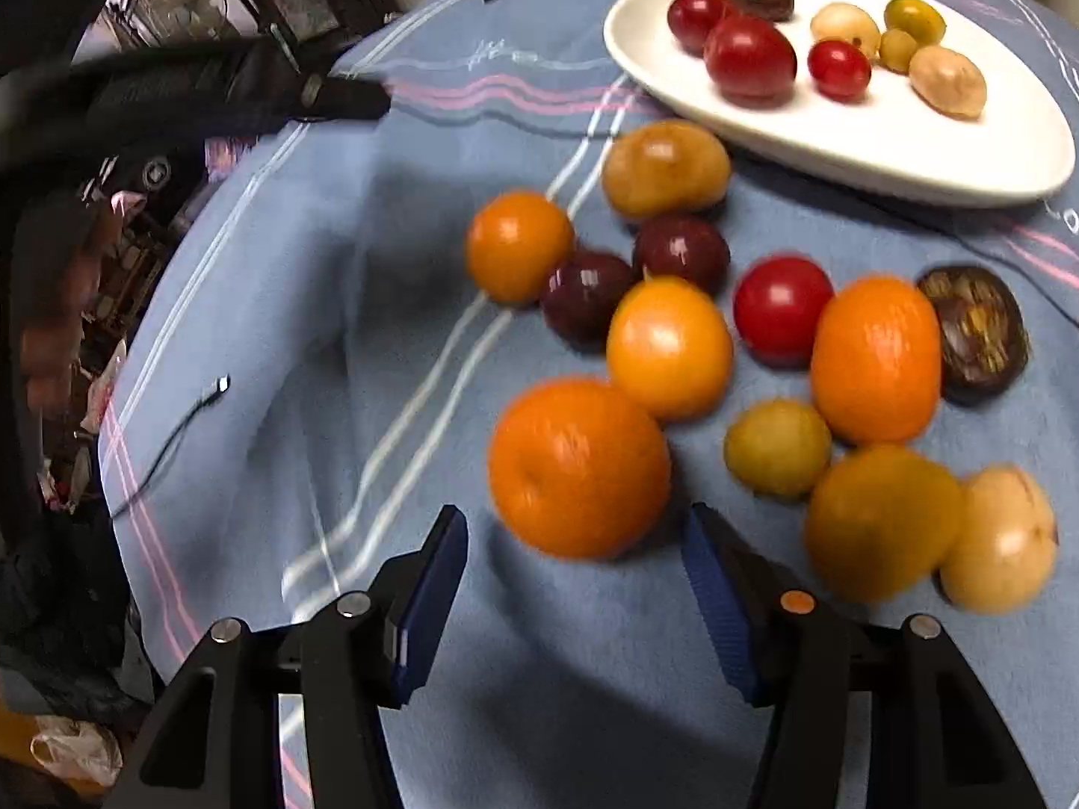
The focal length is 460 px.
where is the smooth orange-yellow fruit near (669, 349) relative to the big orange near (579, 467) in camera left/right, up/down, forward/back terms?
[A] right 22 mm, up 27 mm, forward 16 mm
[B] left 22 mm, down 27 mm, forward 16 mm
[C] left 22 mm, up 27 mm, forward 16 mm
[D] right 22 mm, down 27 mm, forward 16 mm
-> A
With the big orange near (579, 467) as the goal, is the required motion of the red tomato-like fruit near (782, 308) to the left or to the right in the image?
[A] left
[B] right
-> A
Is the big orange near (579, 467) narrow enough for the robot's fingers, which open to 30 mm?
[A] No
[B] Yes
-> A
